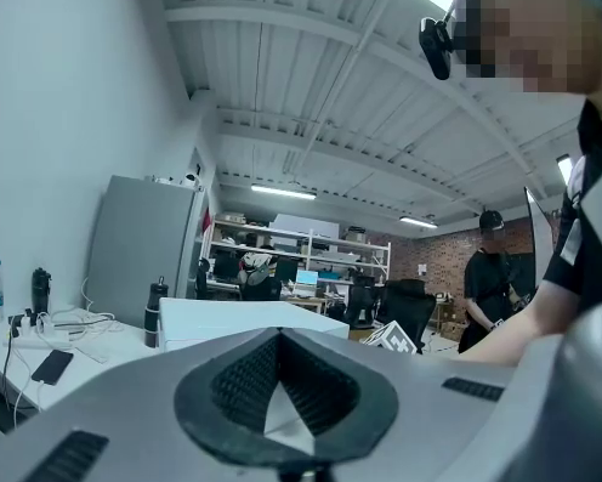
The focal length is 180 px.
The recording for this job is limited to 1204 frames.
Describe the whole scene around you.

You are in a workshop or office-like room with a white ceiling, strip lights, and shelves of boxes and equipment at the back. On the left, a grey cabinet stands near a white surface holding dark bottles, a phone and tangled cables. On the right, one person is close to you and another in dark clothes and a cap stands further back near a brick wall.

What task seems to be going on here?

Unclear; perhaps handling or setting up the gripper

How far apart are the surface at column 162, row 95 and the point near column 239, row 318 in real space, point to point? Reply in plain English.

The distance is about 173 cm.

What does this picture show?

It shows a wide-angle view past a gripper into a cluttered workroom with shelves, chairs, a grey cabinet and people on the right.

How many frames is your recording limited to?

1204 frames

